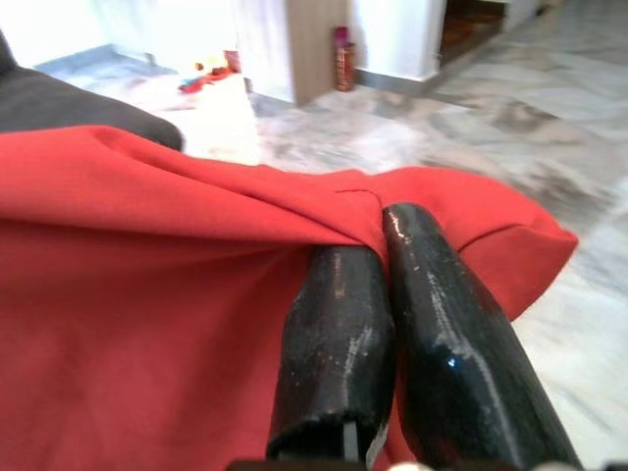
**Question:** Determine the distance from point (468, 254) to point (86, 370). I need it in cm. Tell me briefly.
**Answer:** Roughly 11.1 cm in a straight line.

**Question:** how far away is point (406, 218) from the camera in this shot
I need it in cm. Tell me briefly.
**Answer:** Looks like 7.9 cm.

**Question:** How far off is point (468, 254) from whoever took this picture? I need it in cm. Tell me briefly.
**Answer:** 9.1 cm from the camera.

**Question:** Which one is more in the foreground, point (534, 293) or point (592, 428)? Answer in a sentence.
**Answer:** The closer one is point (534, 293).

